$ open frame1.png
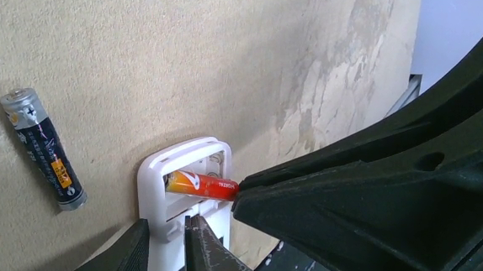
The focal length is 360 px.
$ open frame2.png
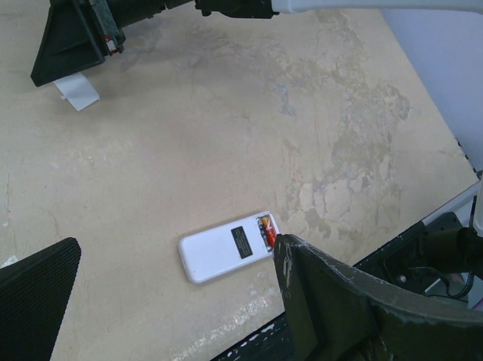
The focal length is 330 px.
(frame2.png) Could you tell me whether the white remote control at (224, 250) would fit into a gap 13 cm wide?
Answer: Yes
